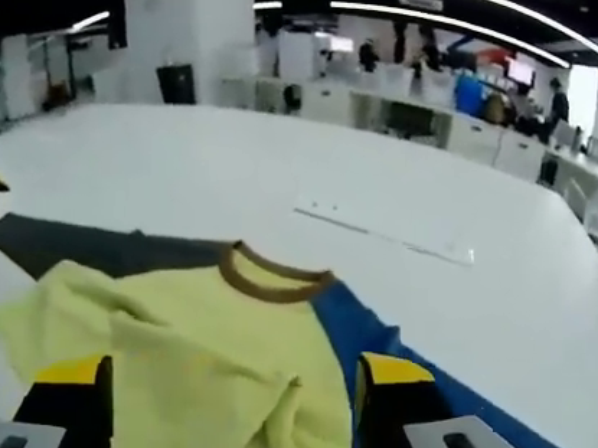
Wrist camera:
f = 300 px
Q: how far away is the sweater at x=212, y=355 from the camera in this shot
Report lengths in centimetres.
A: Around 21.4 centimetres.
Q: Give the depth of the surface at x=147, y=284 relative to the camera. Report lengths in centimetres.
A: Around 30.3 centimetres.
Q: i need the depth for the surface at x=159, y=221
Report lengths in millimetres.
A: Around 419 millimetres.
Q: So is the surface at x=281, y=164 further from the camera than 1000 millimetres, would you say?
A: No.
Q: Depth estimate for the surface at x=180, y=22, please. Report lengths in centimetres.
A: Around 224.2 centimetres.
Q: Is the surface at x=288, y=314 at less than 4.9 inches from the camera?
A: No.
